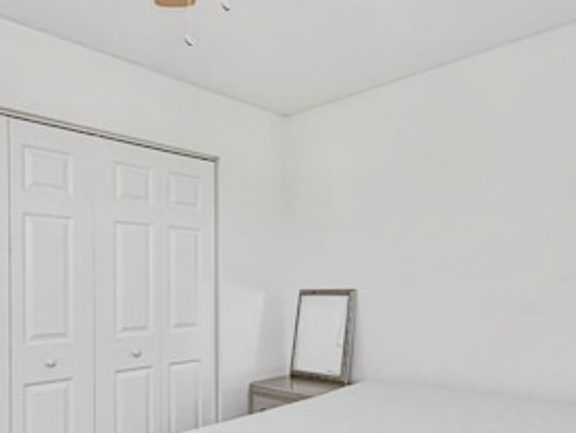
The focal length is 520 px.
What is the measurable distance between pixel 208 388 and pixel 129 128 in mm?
1536

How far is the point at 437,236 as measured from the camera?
108 inches

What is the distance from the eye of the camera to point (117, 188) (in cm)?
277

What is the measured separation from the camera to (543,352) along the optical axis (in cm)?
230

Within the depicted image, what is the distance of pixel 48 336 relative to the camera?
2438 mm

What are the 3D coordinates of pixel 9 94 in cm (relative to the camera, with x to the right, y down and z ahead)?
(-121, -51, 245)

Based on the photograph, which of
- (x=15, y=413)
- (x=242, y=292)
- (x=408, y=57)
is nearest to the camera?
(x=15, y=413)

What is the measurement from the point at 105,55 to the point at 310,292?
5.79ft

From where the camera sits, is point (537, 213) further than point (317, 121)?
No

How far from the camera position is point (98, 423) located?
8.38 feet

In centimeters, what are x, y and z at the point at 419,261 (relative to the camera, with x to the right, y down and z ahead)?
(73, 26, 282)

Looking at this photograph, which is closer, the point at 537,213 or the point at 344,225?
the point at 537,213

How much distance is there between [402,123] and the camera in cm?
300

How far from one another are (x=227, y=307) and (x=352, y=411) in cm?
124

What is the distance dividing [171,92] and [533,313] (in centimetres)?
224

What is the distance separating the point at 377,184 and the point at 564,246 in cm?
111

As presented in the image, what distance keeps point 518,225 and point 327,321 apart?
4.22 feet

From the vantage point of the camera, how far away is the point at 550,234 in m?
2.35

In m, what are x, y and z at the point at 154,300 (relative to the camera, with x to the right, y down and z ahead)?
(-0.72, 0.48, 2.85)

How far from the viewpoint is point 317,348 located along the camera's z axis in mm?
3195

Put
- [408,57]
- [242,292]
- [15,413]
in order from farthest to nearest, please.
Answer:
[242,292], [408,57], [15,413]

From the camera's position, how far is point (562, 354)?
2.24m
